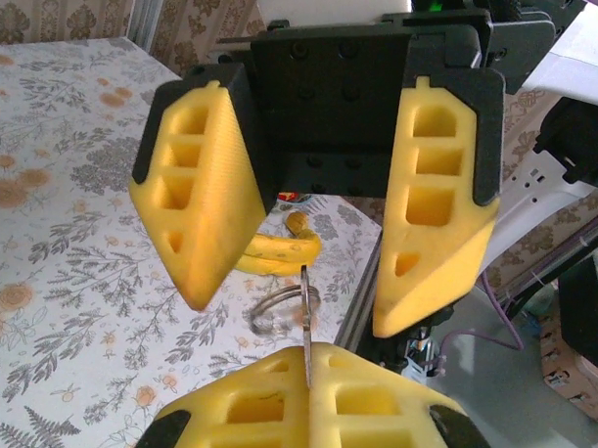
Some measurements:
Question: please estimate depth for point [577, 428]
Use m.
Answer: approximately 0.667 metres

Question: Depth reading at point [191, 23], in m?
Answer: approximately 0.833 metres

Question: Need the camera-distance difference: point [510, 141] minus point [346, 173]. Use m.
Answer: approximately 0.526 metres

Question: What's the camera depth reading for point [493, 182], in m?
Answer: approximately 0.088 metres

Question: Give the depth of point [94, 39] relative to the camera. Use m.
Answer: approximately 0.770 metres

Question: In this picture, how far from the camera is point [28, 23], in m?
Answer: approximately 0.656 metres

